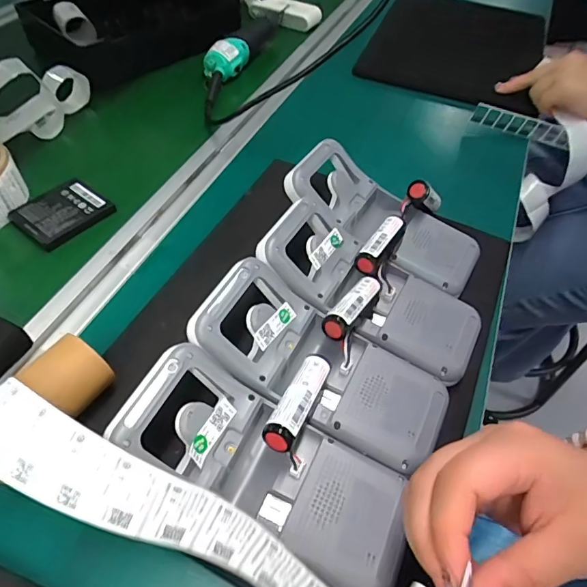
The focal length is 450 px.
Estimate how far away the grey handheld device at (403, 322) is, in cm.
33.7
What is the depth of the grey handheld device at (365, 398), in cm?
29.7
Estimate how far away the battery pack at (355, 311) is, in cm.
31.7
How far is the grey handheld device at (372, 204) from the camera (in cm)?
38.6
